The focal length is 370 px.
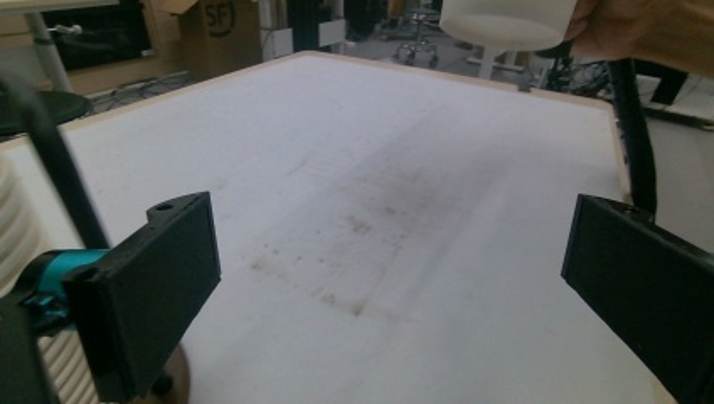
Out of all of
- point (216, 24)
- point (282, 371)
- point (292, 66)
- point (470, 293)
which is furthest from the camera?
point (216, 24)

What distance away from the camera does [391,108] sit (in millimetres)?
459

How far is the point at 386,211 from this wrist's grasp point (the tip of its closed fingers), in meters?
0.16

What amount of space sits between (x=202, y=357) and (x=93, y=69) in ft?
8.40

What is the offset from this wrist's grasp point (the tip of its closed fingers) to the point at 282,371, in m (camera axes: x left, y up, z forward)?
(0.044, -0.071, 0.055)

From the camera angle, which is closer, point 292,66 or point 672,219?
point 292,66

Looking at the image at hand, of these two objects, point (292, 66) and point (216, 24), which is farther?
point (216, 24)

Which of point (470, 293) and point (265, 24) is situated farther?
point (265, 24)

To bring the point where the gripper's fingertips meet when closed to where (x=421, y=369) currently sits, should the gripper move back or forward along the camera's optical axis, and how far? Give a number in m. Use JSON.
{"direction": "forward", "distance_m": 0.059}

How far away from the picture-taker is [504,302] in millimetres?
209

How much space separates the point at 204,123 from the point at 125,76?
234.8cm

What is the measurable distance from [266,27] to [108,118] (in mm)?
1924

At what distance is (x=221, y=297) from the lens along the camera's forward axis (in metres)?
0.20

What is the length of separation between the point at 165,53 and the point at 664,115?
3.20 metres

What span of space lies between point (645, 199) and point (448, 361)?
0.26 m

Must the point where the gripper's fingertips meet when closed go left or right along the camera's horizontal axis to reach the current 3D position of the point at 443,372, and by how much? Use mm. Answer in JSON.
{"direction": "right", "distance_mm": 31}

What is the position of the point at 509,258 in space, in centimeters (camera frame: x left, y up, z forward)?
(-10.0, -3.7, 23.9)

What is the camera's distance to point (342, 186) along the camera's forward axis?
30.4cm

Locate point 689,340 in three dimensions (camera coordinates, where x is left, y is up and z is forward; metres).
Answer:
(-0.057, -0.024, 0.062)

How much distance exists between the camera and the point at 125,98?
6.892 ft

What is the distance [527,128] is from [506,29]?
1.021 ft

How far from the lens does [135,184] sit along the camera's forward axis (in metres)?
0.29

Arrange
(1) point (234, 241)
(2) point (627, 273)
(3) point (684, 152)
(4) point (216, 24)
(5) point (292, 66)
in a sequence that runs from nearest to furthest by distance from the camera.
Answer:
(2) point (627, 273), (1) point (234, 241), (5) point (292, 66), (3) point (684, 152), (4) point (216, 24)

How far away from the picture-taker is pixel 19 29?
1.36 m

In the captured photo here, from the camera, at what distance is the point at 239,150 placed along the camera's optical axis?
348 millimetres

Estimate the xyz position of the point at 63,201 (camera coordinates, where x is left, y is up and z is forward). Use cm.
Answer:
(7.6, 0.0, 9.4)

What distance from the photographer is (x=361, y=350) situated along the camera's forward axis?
0.587 ft
